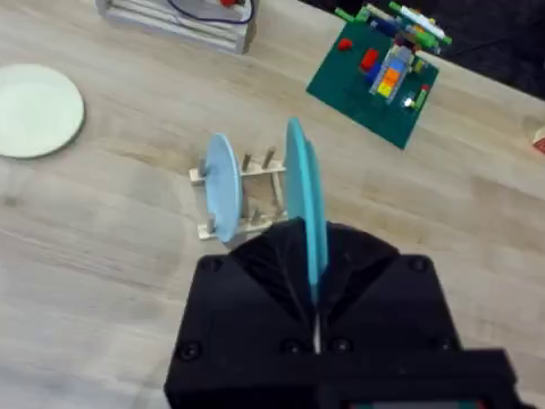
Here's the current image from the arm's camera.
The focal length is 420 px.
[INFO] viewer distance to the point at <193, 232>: 49.0 cm
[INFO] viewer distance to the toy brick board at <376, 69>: 56.8 cm
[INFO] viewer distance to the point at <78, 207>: 47.5 cm
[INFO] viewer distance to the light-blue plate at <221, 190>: 44.7 cm
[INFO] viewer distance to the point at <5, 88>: 49.4 cm
